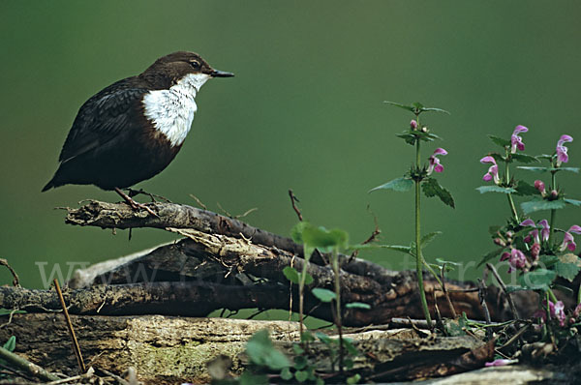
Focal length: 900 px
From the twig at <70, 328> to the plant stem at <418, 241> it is 9.7in.
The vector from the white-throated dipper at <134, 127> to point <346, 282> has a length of 8.9in.
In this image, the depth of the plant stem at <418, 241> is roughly 24.4in.
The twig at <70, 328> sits 24.1in from the camera.
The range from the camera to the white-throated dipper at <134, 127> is 30.1in.
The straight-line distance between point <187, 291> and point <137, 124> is 6.0in.
